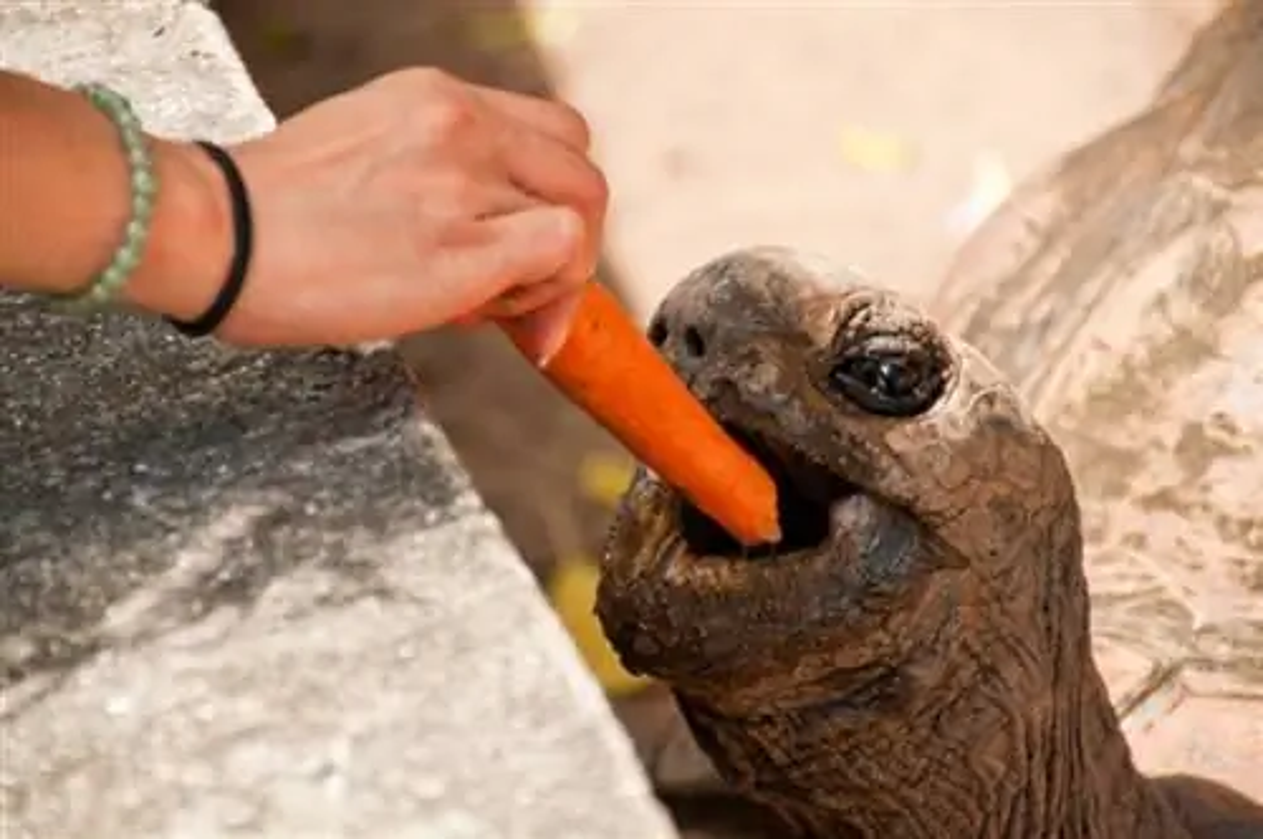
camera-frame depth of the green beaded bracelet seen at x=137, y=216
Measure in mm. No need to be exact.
902 millimeters
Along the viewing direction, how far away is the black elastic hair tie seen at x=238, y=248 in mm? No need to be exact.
914 millimeters
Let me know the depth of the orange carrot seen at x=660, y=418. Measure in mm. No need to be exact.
1024 millimeters
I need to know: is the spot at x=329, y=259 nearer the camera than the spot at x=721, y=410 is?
Yep
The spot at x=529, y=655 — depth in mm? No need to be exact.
938 millimeters
